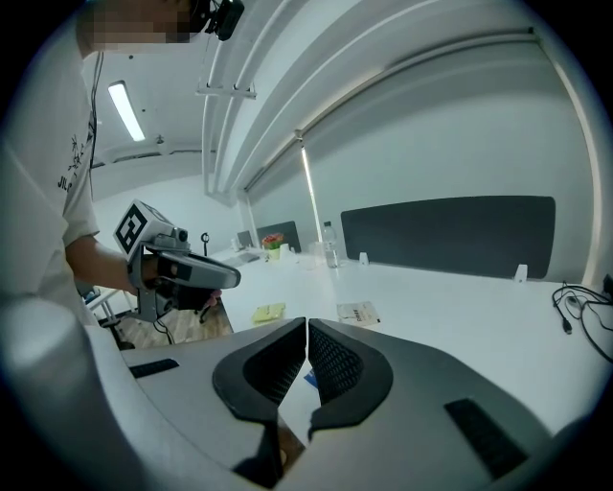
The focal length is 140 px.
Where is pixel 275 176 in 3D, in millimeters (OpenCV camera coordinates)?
(-377, -851, 1596)

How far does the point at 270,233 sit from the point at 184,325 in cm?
182.9

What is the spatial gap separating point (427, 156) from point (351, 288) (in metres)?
0.704

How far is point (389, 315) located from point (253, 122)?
5.539ft

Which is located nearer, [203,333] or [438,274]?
[438,274]

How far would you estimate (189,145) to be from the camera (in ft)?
7.622

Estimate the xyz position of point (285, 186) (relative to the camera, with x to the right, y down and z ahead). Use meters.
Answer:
(-0.229, -0.669, 1.480)

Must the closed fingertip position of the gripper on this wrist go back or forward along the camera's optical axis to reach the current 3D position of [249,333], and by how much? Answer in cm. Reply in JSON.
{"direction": "back", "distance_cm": 2.7}

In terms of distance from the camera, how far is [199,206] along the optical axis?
2651 millimetres

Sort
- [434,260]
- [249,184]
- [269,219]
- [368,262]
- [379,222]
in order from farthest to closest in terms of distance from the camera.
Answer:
[249,184] → [269,219] → [368,262] → [379,222] → [434,260]

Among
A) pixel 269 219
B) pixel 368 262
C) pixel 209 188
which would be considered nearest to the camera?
pixel 368 262

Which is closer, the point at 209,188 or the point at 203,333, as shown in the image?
the point at 203,333

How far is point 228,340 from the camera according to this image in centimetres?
6.5

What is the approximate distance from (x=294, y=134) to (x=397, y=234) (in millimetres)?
1241

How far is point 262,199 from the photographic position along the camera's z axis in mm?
2035

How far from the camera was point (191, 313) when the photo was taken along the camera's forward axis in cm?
183.8

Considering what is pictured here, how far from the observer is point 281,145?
1.291 metres

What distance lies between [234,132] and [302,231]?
1.405 metres

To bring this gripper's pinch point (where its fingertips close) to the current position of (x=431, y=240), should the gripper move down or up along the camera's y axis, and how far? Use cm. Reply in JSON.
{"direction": "up", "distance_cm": 8.2}

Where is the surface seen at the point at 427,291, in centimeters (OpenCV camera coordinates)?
(34.6, 12.1, 33.8)

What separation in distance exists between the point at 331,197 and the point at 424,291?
0.883 metres

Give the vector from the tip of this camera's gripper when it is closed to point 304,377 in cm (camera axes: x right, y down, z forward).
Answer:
(0.2, 17.0, 9.7)

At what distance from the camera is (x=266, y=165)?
1645 millimetres

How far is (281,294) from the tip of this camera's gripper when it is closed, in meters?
0.447

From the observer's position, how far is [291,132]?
43.42 inches

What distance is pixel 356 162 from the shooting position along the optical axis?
31.62 inches

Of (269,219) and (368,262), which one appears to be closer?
(368,262)
